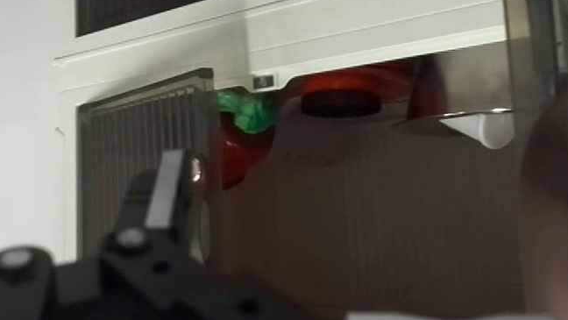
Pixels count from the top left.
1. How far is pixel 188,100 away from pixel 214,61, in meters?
0.04m.
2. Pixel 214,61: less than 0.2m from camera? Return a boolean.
False
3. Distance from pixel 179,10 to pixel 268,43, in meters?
0.09m.
